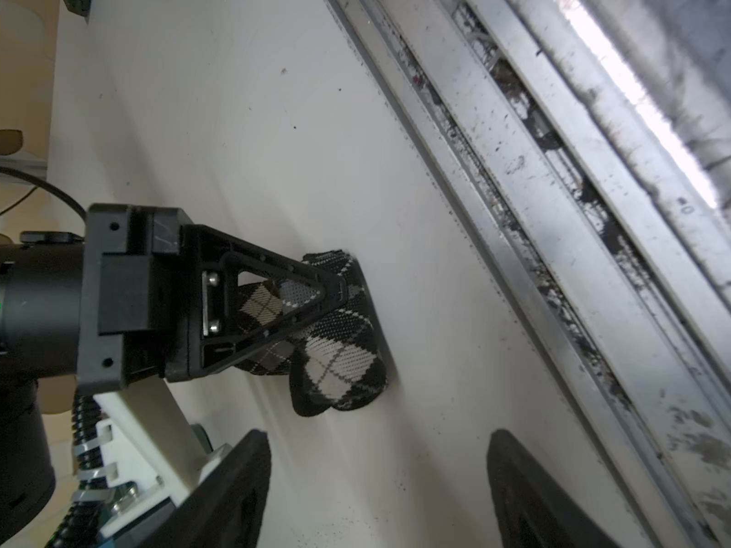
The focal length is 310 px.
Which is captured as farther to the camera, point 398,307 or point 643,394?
point 398,307

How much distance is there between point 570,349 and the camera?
0.426 ft

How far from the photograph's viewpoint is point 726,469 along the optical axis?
104 mm

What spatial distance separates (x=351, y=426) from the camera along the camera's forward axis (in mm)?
223

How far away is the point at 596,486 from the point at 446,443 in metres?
0.072

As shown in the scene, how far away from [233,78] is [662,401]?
12.51 inches

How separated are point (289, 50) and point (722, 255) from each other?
24.1 centimetres

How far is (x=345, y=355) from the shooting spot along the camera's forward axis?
0.165 meters

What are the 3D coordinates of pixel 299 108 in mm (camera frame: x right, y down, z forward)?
(-44, -104, 208)

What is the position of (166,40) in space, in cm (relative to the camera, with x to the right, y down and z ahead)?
(-18.5, -20.4, 29.7)

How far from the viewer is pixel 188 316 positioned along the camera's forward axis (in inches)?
5.36

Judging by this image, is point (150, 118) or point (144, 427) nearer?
point (144, 427)

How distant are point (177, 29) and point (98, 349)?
0.297 metres

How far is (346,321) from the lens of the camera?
17.1cm

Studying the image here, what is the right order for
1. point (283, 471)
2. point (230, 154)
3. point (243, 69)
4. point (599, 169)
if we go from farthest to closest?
point (283, 471) → point (230, 154) → point (243, 69) → point (599, 169)

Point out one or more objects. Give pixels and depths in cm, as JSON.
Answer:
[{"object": "black-grey-white argyle sock", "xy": [341, 361], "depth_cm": 16.5}]

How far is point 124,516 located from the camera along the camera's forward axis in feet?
0.448

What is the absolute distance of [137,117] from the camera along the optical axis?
0.361 meters
